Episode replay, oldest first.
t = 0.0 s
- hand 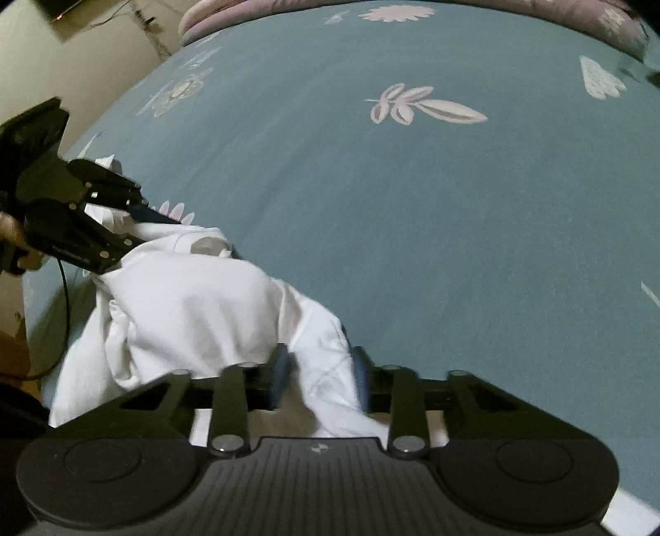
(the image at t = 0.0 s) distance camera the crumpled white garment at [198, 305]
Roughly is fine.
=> 139 millimetres
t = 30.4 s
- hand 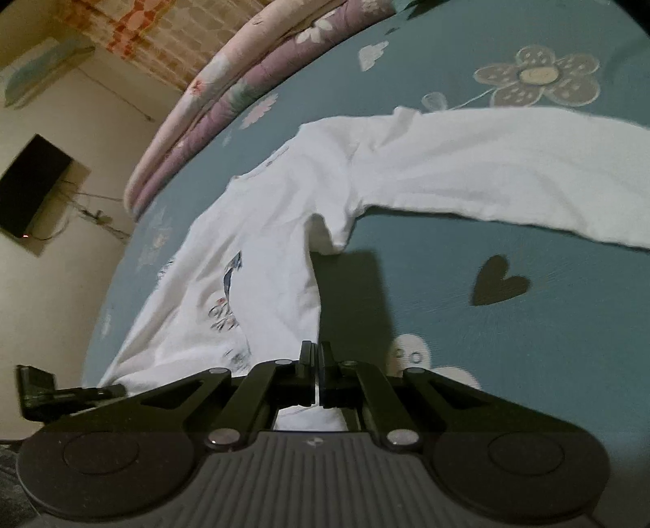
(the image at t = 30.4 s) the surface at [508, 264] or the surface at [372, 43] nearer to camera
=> the surface at [508, 264]
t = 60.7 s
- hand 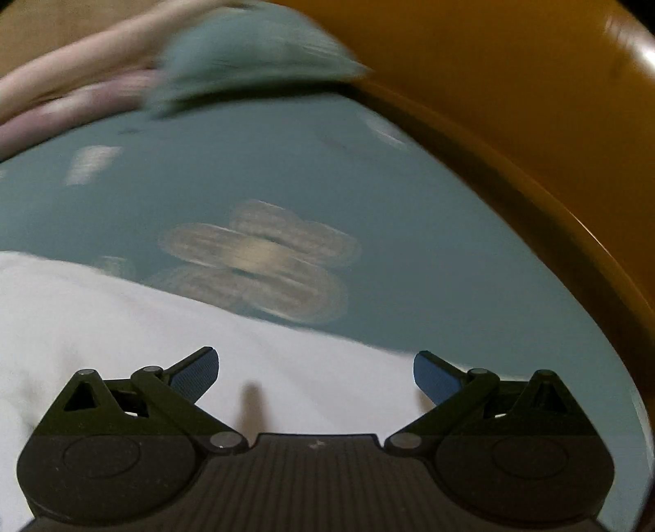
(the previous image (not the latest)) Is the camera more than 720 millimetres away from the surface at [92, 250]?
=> yes
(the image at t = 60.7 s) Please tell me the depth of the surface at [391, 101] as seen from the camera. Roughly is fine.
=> 450 millimetres
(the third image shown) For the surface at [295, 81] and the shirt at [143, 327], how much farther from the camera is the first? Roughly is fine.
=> 320 millimetres
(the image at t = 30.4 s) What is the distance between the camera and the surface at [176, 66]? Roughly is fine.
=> 1941 millimetres
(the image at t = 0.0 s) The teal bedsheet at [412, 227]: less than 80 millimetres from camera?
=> no
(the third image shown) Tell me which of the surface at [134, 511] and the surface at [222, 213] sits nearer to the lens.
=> the surface at [134, 511]
